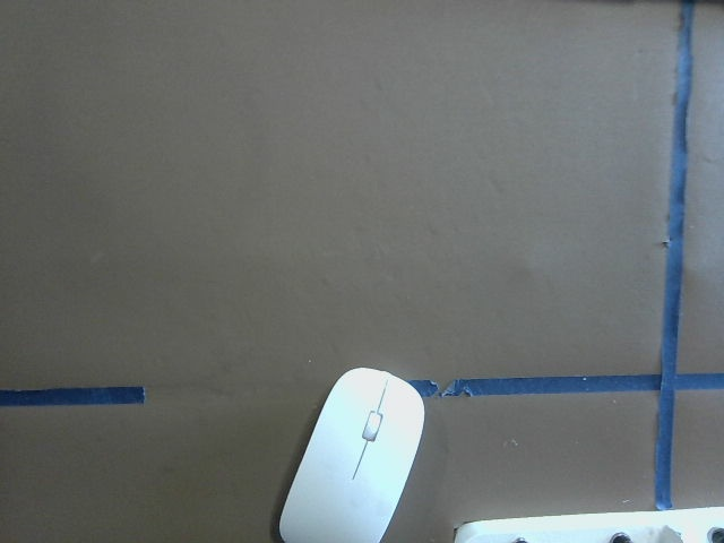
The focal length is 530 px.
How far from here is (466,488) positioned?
30.9cm

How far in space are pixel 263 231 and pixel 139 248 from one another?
2.65 inches

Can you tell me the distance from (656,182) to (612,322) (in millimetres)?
85

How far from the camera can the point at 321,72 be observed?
0.942ft

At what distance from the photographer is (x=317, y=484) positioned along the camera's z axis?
27.7cm

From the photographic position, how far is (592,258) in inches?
11.97

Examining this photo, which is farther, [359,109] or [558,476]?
[558,476]

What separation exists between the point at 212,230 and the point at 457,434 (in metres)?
0.182

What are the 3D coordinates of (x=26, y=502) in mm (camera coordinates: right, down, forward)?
(-188, 128, 292)

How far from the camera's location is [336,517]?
0.909ft

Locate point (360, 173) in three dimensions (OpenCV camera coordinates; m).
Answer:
(-0.001, -0.056, 0.292)

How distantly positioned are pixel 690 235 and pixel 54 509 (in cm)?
39.6

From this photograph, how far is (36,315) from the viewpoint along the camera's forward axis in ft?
0.939

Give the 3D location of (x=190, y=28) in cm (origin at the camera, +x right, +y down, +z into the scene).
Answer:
(-9.2, -13.2, 28.1)

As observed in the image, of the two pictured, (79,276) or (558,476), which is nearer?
(79,276)

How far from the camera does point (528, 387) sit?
1.009ft

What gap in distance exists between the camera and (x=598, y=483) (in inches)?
12.36

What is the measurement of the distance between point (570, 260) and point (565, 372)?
0.215 feet

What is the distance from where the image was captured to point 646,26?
0.973 feet

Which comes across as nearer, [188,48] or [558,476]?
[188,48]

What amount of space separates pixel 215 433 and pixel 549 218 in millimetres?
225
